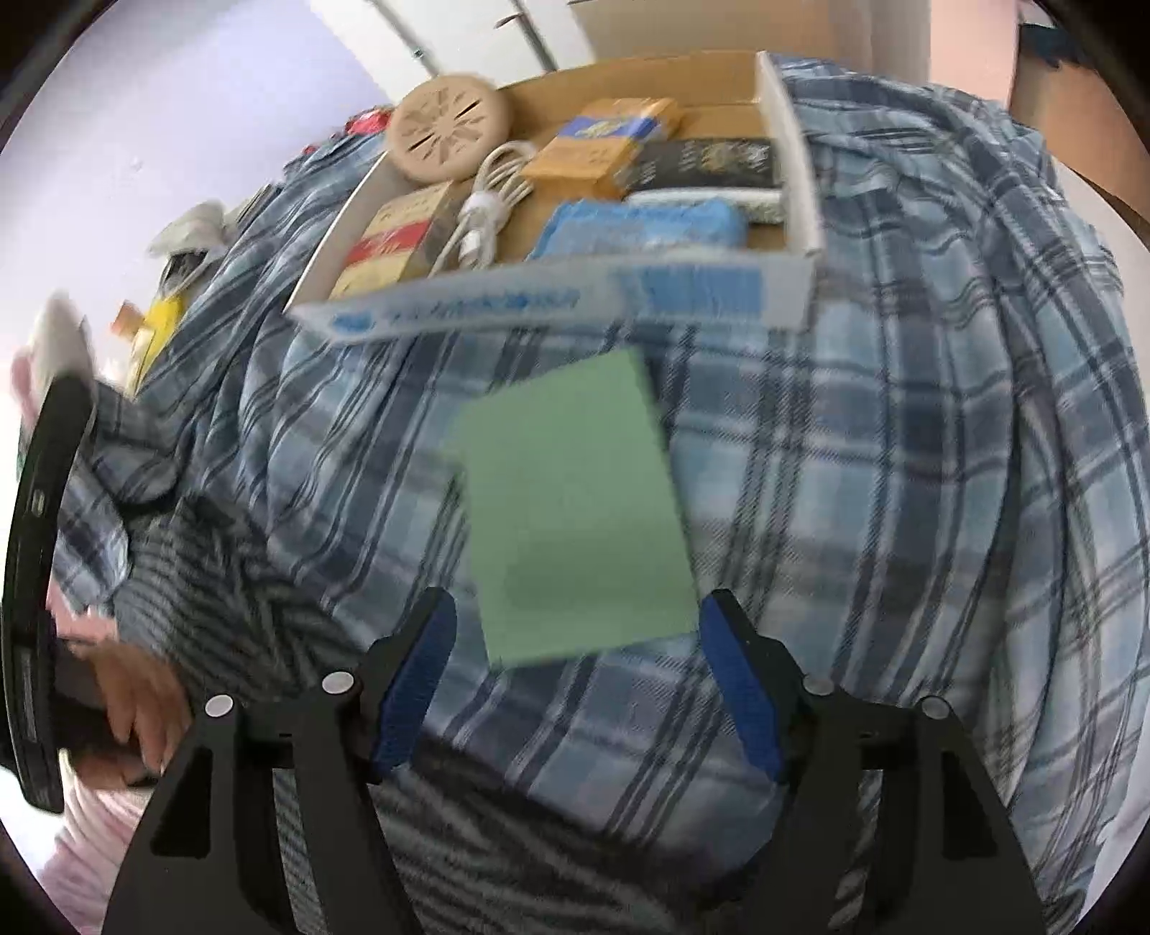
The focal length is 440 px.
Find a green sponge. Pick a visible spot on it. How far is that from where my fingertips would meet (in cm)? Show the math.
Where the fingertips would meet: pixel (576, 602), depth ≈ 12.9 cm
Green sponge: pixel (576, 504), depth ≈ 13.6 cm
Ahead = object depth - fingertip depth = 13.6 - 12.9 = 0.7 cm
Right of the fingertips ≈ 0.0 cm
Down from the fingertips ≈ -2.9 cm
Distance = √(ahead² + right² + down²) = √(0.7² + 0.0² + (-2.9)²) = 3.0 cm
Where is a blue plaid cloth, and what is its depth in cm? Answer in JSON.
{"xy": [899, 468], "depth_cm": 11.0}
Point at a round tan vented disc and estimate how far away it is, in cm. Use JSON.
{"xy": [451, 134], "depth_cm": 20.6}
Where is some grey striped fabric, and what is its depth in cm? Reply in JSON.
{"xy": [216, 576], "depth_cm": 16.9}
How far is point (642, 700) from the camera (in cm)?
11.9
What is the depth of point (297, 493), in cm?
19.6
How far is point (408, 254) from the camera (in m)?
0.184
